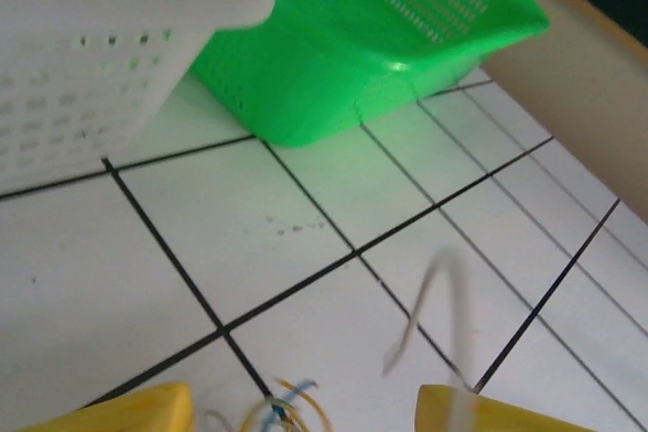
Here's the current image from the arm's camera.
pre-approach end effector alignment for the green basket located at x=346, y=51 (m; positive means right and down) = [0.020, -0.065]
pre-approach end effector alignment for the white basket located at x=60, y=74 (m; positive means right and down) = [-0.077, -0.060]
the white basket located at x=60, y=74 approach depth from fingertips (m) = 0.078
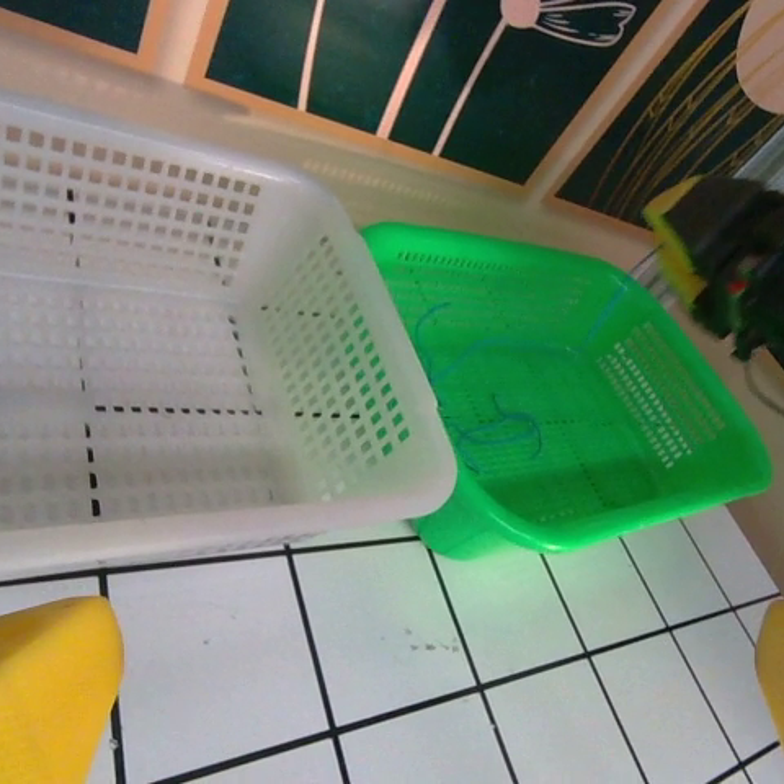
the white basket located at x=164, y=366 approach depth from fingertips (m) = 0.302
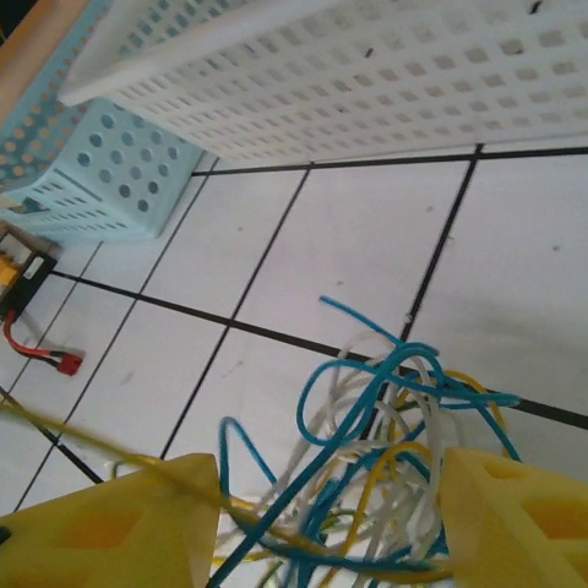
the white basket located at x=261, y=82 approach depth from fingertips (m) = 0.139
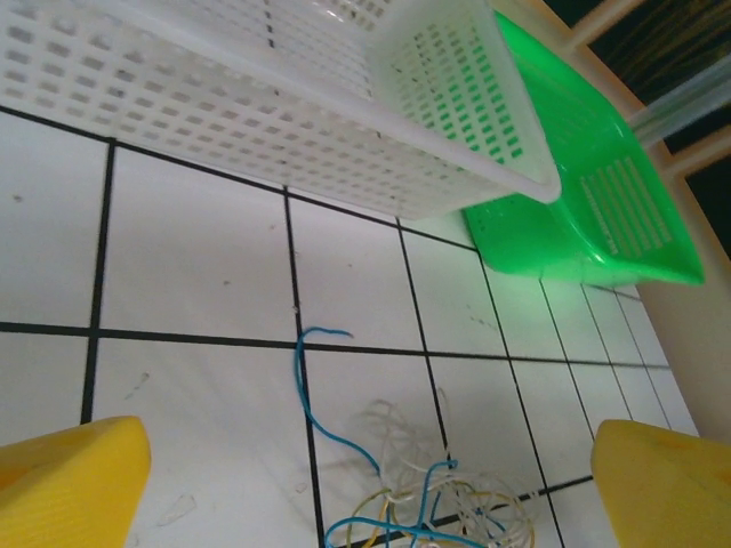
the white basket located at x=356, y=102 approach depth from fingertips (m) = 0.124
